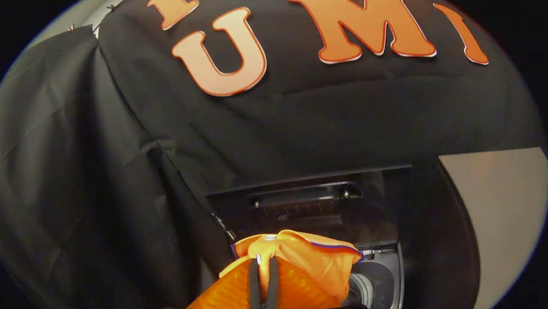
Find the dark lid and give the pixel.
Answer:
[309, 198]

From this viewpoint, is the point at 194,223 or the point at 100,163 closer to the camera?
the point at 100,163

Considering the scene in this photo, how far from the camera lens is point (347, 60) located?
464 mm

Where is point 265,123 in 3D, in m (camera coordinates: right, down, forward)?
(-0.029, -0.123, 0.668)

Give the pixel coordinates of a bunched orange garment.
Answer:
[315,258]

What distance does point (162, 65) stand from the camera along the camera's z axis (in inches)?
22.99

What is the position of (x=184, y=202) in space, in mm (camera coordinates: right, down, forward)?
(-397, 234, 772)

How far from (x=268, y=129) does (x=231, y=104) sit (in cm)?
16.6

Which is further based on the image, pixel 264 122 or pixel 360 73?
pixel 264 122

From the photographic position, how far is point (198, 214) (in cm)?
82.2

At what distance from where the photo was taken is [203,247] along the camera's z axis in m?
0.832

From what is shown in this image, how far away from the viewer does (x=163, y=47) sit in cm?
53.9

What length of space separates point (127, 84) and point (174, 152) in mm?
425

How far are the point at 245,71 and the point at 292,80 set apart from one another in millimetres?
151

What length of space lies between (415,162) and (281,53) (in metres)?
0.619

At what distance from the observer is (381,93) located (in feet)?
1.623

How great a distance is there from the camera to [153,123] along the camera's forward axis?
67.0cm

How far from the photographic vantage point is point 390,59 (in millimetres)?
419

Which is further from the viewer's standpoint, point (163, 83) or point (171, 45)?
point (163, 83)

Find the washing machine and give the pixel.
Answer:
(382, 282)
